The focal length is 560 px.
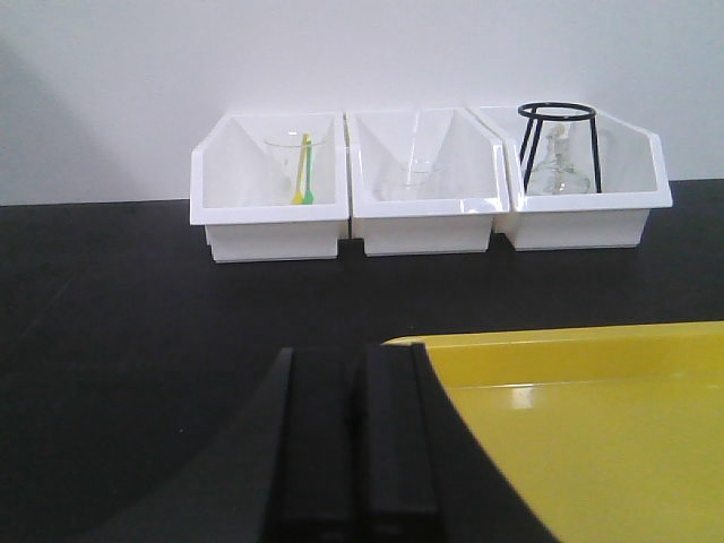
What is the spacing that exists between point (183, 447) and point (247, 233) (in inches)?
10.14

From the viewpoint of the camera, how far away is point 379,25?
0.696 metres

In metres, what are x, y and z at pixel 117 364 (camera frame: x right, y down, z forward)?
(-0.180, 0.091, 0.433)

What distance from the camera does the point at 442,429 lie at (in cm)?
8.7

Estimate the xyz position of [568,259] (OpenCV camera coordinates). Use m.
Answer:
(0.222, 0.012, 0.574)

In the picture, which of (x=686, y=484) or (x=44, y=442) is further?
(x=44, y=442)

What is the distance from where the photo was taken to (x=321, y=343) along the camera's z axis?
0.450 meters

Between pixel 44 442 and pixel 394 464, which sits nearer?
pixel 394 464

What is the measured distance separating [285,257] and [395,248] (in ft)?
0.381

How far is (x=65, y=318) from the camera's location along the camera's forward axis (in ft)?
1.629

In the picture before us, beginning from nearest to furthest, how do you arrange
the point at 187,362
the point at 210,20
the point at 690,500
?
1. the point at 690,500
2. the point at 187,362
3. the point at 210,20

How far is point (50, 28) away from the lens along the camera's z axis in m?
0.684

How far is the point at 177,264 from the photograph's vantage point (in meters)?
0.591

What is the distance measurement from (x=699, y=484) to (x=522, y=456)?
96 millimetres

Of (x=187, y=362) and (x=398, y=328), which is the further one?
(x=398, y=328)

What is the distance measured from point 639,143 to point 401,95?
291mm

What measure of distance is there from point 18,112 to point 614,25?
0.766 meters

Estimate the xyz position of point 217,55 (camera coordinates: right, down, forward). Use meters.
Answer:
(-0.167, -0.241, 0.704)

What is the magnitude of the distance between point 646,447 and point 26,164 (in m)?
0.774

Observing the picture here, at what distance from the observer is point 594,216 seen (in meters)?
0.570

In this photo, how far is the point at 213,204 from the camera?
577mm

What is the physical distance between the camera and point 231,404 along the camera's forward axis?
387 millimetres

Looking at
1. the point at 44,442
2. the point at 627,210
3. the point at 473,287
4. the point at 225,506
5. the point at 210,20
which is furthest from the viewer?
the point at 210,20
